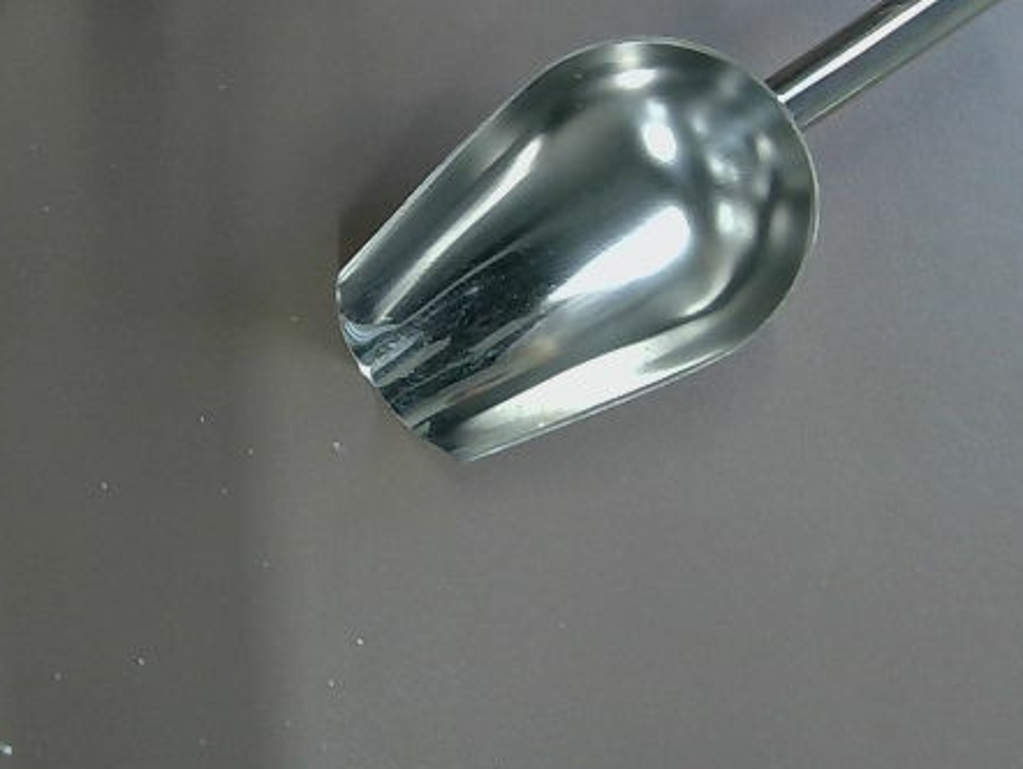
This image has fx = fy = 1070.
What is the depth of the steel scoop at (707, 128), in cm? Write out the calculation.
Actual size ≈ 7.7 cm
Edge pixels: (628, 39), (809, 243)
Size in the image = √((809 - 628)² + (243 - 39)²) = 273 px
Distance = focal length × actual size / size in the image = 1070 × 7.7 / 273 = 30.2 cm
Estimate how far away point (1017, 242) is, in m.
0.346
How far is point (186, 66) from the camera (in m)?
0.343
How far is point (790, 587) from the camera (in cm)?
34.5
